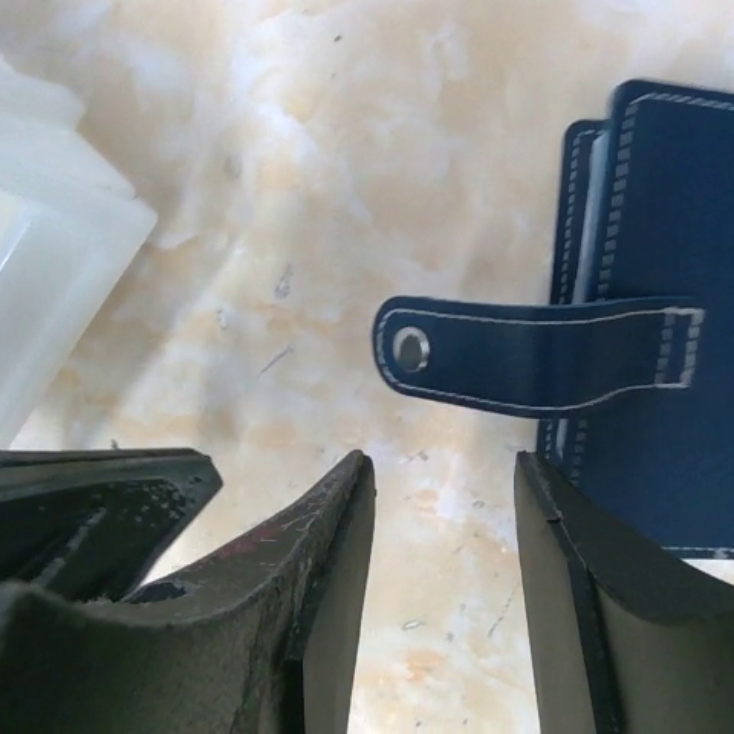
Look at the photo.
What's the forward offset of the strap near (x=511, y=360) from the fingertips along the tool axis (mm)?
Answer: Around 8 mm to go.
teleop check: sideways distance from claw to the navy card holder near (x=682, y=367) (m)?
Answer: Approximately 0.053 m to the right.
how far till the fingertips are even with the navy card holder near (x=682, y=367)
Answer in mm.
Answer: Roughly 17 mm ahead of the tips.
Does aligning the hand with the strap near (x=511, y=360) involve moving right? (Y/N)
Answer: Y
